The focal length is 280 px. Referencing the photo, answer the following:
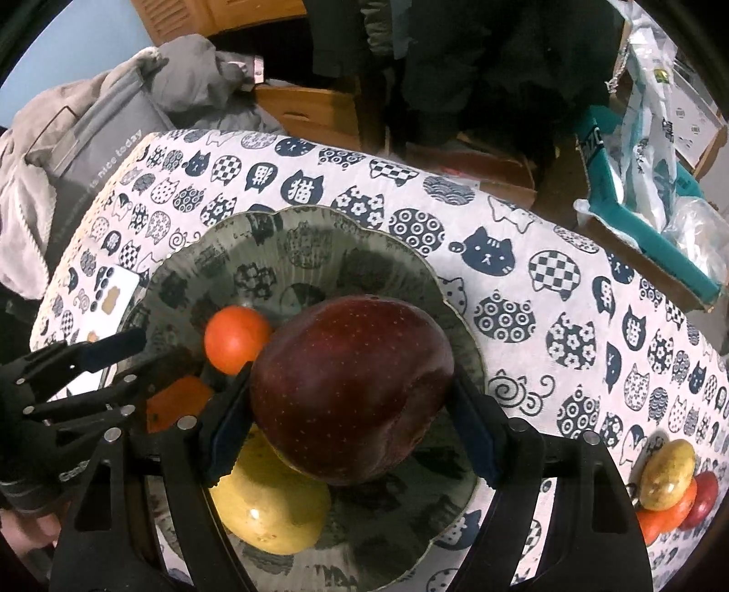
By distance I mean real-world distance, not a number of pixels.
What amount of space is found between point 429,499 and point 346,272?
16.0 cm

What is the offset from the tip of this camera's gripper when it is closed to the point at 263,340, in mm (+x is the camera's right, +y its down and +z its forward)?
(-55, -9, 33)

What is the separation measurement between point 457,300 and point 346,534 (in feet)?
0.559

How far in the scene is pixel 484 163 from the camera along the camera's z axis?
1.657ft

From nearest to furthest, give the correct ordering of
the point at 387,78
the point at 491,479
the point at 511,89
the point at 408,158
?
the point at 491,479
the point at 511,89
the point at 387,78
the point at 408,158

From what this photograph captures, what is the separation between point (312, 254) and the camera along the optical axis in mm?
205

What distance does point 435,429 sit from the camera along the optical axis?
14.5 centimetres

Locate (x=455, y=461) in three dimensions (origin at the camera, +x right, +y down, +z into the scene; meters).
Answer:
(0.059, 0.095, 0.133)

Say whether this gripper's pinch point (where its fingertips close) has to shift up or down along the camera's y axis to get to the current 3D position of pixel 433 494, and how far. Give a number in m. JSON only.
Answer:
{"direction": "down", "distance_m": 0.079}

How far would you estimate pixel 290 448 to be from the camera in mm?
80

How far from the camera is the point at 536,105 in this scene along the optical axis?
29.3 cm

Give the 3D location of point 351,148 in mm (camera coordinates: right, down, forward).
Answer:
(-4, -378, 659)

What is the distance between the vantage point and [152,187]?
259 mm

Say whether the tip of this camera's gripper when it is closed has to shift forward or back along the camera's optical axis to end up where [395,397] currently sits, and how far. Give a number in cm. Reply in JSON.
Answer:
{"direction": "back", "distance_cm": 5.0}

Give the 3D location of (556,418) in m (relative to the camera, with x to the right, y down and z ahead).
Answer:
(0.120, 0.073, 0.122)

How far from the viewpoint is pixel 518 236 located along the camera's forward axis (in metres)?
0.174

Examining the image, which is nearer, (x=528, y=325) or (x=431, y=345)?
(x=431, y=345)

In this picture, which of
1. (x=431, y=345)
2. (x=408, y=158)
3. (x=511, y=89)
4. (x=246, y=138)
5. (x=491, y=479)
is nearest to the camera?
(x=491, y=479)

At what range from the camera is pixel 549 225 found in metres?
0.170

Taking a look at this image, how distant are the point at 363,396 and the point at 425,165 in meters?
0.589

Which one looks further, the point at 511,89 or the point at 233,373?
the point at 511,89

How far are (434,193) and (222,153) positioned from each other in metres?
0.221

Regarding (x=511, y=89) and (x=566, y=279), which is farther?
(x=511, y=89)

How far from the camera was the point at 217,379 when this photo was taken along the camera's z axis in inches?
7.29

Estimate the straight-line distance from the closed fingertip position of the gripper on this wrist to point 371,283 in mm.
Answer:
76

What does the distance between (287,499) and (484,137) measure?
2.370 ft

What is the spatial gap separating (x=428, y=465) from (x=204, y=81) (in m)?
0.734
